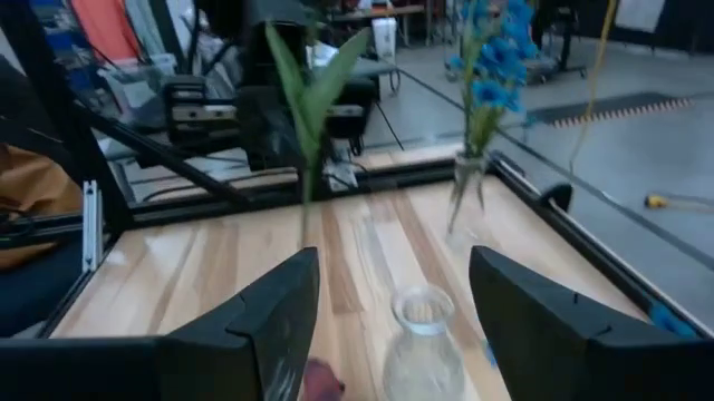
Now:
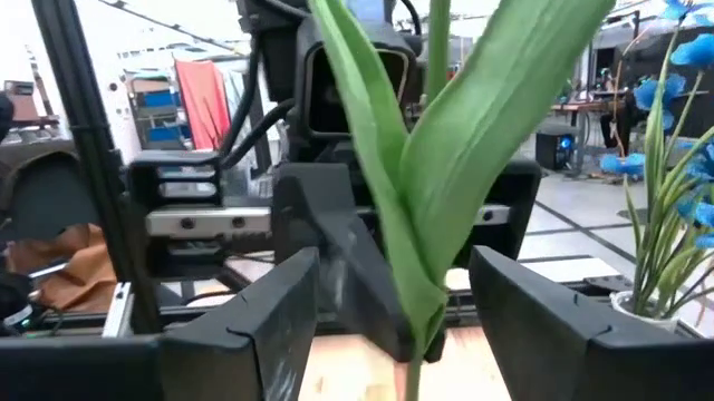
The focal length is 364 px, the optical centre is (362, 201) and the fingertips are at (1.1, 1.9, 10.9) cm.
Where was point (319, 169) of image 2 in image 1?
[262, 89]
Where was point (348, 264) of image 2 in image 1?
[280, 135]
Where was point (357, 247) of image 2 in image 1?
[284, 128]
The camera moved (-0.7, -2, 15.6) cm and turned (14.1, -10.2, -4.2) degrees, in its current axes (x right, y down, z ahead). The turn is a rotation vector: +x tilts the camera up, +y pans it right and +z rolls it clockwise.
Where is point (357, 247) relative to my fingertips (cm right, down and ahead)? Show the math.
Same point in image 1: (284, 128)
Lens distortion: too large to triangulate
Depth ≈ 12.7 cm
Right of the camera = (x − centre x) × depth / focal length = (357 − 362) × 12.7 / 364 = -0.2 cm
Down from the camera = (y − centre y) × depth / focal length = (247 − 201) × 12.7 / 364 = 1.6 cm
Offset = (right, down, depth) − fingertips = (-0.2, 1.6, 12.7) − (1.1, 1.9, 10.9) = (-1.3, -0.3, 1.8) cm
Between the fingers? no
